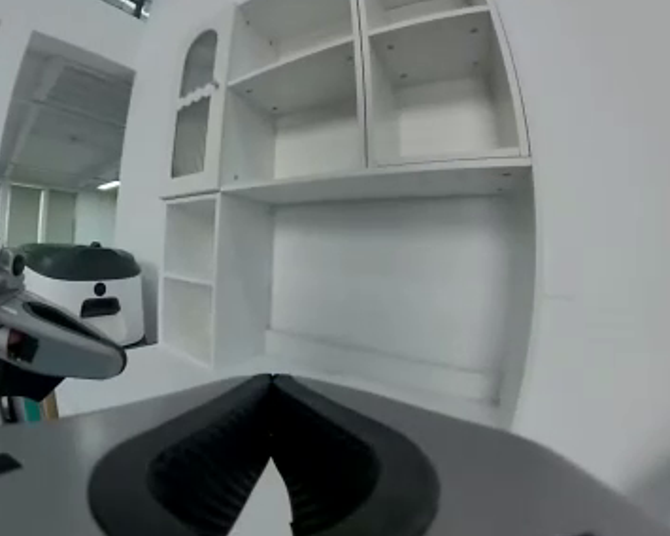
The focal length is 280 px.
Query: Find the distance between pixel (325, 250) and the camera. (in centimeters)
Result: 85.9 cm
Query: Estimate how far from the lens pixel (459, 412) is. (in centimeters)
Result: 61.3 cm
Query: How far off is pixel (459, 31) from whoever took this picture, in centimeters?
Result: 48.2 cm
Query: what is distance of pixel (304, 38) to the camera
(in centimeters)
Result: 84.2 cm
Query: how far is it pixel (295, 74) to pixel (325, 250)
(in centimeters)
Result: 51.0 cm
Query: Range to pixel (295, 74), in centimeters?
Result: 66.2 cm
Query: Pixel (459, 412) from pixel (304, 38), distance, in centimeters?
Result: 122.7 cm
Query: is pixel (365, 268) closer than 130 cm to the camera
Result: Yes
